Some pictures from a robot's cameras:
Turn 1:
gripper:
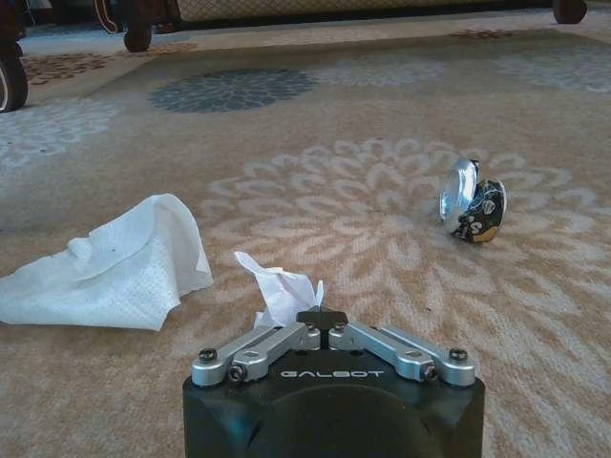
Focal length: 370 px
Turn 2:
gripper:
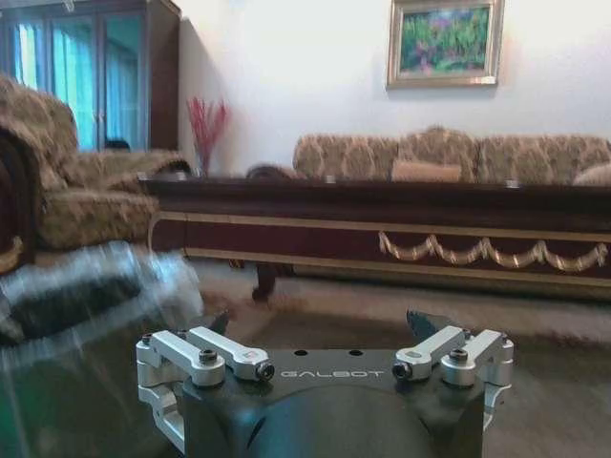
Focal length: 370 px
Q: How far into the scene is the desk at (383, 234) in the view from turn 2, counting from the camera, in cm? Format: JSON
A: {"value_cm": 85.5}
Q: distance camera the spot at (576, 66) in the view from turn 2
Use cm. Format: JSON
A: {"value_cm": 256.3}
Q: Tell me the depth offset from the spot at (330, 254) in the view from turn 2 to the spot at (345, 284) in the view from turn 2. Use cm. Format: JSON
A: {"value_cm": 121.3}
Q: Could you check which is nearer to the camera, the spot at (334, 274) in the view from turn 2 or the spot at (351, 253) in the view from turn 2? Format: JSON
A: {"value": "spot at (351, 253) in the view from turn 2"}
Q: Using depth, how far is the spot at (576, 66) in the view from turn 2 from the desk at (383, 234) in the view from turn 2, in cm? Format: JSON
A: {"value_cm": 268.3}
